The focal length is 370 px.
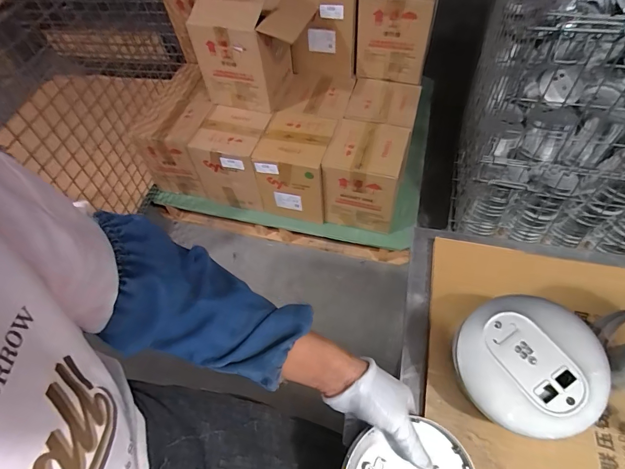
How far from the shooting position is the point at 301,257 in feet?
4.455

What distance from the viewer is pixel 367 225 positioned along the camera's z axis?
4.057 feet

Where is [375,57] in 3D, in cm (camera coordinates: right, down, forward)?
(20.7, -58.2, 122.3)

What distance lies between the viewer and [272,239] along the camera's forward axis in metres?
1.374

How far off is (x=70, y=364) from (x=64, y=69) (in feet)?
7.576

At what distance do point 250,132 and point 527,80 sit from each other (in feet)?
2.932

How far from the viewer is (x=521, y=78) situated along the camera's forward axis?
46.75 inches

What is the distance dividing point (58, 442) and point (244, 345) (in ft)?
0.585

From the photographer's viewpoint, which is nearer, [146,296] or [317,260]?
[146,296]

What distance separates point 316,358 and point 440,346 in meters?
0.169

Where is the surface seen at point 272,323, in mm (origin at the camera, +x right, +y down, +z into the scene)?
(-40, 87, 365)

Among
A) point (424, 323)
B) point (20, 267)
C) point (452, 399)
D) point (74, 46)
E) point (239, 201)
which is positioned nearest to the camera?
point (20, 267)

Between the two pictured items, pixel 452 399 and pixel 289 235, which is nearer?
pixel 452 399

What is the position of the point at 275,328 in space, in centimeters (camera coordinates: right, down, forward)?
(-3.6, 9.2, 36.4)

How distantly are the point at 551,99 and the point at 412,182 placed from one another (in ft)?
1.573

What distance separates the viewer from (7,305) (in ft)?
0.630

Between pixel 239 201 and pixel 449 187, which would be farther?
pixel 449 187

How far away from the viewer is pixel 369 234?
1249mm

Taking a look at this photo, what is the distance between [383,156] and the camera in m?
1.076

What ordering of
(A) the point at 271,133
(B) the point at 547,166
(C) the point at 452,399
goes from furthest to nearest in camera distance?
(A) the point at 271,133, (B) the point at 547,166, (C) the point at 452,399

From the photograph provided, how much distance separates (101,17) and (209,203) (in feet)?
3.680

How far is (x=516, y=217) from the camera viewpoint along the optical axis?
1115 millimetres

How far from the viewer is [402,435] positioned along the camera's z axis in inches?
13.63
